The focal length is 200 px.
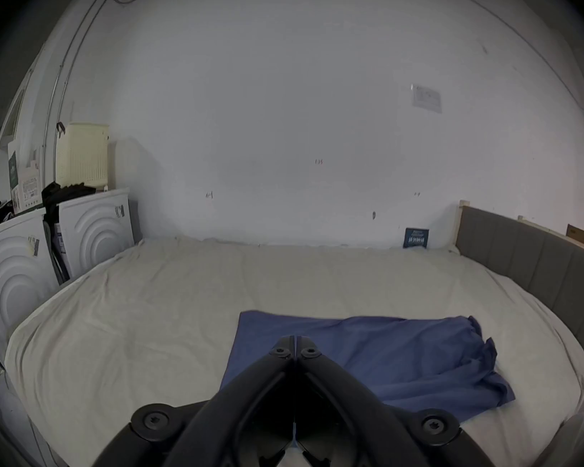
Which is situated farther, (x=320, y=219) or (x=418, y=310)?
(x=320, y=219)

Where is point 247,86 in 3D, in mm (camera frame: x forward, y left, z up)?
(988, 264, 868)

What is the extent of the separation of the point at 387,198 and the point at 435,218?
376 millimetres

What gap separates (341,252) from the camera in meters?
0.999

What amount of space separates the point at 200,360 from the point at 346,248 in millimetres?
888

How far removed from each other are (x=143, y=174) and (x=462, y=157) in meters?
2.169

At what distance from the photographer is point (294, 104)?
100.7cm

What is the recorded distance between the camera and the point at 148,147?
3.676 ft

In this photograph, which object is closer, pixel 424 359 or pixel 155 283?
pixel 424 359

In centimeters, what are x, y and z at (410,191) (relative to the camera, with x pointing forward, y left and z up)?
(107.9, -70.7, 26.0)

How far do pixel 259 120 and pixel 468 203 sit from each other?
4.485 feet

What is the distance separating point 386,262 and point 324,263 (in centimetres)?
29.9

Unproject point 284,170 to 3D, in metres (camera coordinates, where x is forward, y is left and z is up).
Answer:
(1.110, 0.045, 0.353)

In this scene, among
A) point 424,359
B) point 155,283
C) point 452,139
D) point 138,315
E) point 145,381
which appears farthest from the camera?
point 452,139

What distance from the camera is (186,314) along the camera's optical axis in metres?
0.475

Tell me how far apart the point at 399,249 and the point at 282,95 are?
1102 millimetres

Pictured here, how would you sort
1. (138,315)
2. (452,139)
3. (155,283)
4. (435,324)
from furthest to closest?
(452,139) > (155,283) > (138,315) > (435,324)

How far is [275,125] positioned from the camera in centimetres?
104.7

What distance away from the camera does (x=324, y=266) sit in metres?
0.818

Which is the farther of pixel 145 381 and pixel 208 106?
pixel 208 106

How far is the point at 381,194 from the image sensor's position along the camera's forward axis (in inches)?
43.28

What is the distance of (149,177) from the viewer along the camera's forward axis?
3.848 ft

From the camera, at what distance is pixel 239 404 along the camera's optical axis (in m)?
0.049
